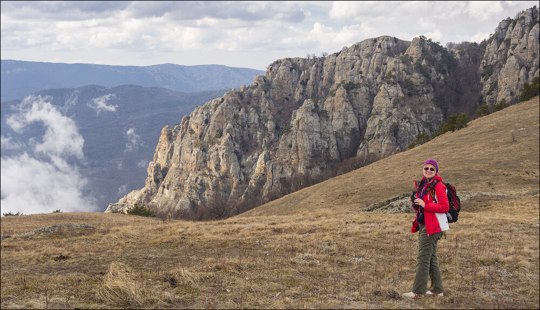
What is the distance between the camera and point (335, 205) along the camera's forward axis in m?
32.1

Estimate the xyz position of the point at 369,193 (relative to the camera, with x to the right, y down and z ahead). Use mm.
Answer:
(10620, 4080, 33781)

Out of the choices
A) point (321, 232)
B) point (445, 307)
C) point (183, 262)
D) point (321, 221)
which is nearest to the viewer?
point (445, 307)

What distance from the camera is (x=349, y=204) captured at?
31.1 meters

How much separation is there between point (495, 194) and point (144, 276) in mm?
25237

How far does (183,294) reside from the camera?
727 cm

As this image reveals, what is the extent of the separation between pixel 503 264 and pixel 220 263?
8.57 m

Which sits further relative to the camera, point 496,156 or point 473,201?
point 496,156

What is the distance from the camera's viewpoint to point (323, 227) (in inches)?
663

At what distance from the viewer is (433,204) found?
264 inches

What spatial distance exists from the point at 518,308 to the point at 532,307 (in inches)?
16.0

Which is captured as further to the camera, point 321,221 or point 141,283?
point 321,221

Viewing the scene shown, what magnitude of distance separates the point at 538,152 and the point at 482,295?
3474 centimetres

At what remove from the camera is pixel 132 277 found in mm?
8133

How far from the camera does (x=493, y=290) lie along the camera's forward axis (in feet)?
25.0

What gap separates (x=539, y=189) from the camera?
23.5 metres

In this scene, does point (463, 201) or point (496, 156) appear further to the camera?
point (496, 156)

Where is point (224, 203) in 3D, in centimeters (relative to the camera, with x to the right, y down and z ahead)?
(-815, 883, 5697)

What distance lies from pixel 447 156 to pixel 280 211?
22.8 meters

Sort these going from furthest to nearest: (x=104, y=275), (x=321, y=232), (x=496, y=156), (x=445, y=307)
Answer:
(x=496, y=156) > (x=321, y=232) > (x=104, y=275) > (x=445, y=307)

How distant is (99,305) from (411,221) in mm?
15461

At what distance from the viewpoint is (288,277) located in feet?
28.6

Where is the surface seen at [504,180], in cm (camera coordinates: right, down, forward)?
(2070, 226, 2781)
